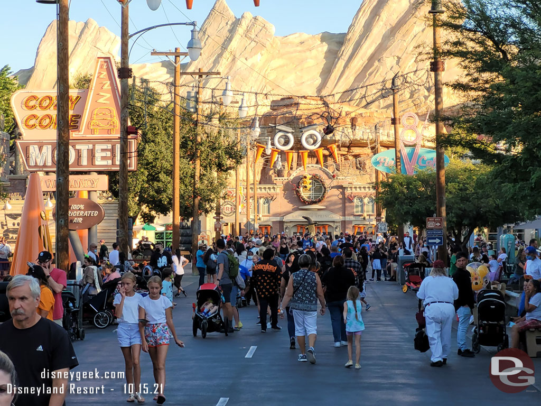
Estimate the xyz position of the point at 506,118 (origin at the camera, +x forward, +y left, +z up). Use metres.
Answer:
(15.60, -4.50, 1.61)

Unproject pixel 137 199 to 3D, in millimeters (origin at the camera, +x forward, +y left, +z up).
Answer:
(44688, 7237, 216)

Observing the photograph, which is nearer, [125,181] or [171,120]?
[125,181]

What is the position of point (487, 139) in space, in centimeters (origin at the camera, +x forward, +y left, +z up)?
(1934, -511, 149)

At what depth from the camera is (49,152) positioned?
105 feet

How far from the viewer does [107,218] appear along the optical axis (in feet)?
149

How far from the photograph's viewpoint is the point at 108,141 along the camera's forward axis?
30016mm

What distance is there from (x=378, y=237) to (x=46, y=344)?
132 ft

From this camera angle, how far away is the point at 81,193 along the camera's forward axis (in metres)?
31.3

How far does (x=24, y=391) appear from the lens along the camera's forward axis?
17.2 feet

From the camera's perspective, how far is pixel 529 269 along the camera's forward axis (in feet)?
62.1

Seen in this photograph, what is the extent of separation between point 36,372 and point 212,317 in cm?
1095

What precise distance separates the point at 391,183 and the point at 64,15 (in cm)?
2523

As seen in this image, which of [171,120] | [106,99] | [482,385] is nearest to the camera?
[482,385]

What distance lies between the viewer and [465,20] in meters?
17.9

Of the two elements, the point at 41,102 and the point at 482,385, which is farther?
the point at 41,102

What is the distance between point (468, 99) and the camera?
63.1 ft

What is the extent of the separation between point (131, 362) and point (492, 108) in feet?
36.6

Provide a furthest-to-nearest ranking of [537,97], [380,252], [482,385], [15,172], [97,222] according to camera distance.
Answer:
[15,172]
[380,252]
[97,222]
[537,97]
[482,385]

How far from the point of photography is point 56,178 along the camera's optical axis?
18.2 metres

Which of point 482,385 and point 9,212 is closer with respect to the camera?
point 482,385

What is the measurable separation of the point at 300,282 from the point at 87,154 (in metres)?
18.6

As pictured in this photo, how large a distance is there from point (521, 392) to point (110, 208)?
1462 inches
